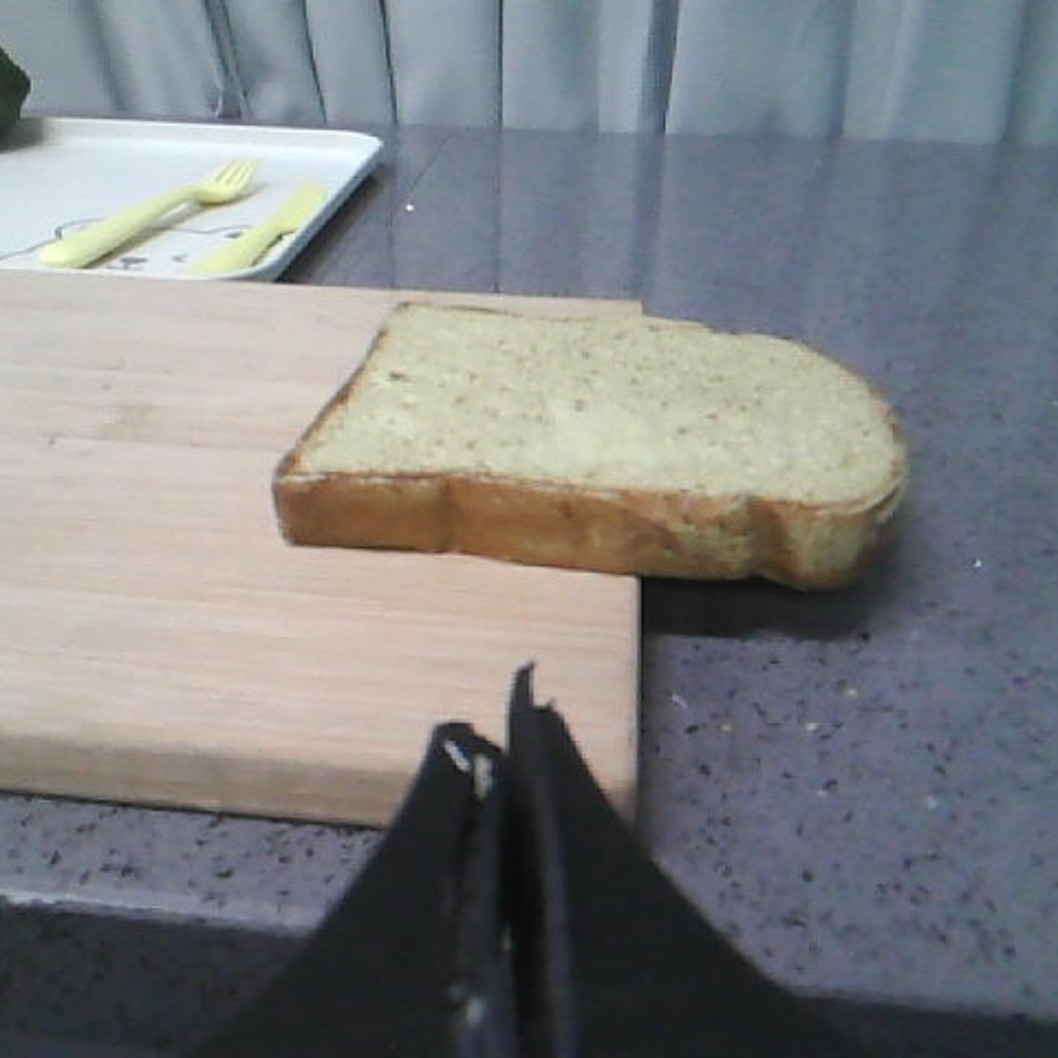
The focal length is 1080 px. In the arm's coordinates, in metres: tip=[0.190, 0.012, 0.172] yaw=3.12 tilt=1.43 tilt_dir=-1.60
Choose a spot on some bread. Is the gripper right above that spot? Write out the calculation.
Bread: pixel (646, 446)
Going straight down, the gripper lands: below the picture
Offset right in the picture ≈ 0.036 m
Offset up in the picture ≈ 0.146 m
Picture right, in the arm's axes = (cos(yaw), sin(yaw)) = (cos(3.12), sin(3.12)) = (-1.000, 0.022)
Picture up, in the arm's axes = (-sin(yaw), cos(yaw)) = (-0.022, -1.000)
Move = offset right × picture right + offset up × picture up = 0.036 × (-1.000, 0.022) + 0.146 × (-0.022, -1.000) = (-0.039, -0.145) m
Target = tip + move = (0.190, 0.012) + (-0.039, -0.145) = (0.151, -0.133) m
Length of the move = √((-0.039)² + (-0.145)²) = 0.150 m
Lined up (within 0.02 m)? 0.150 ≥ 0.02, so no
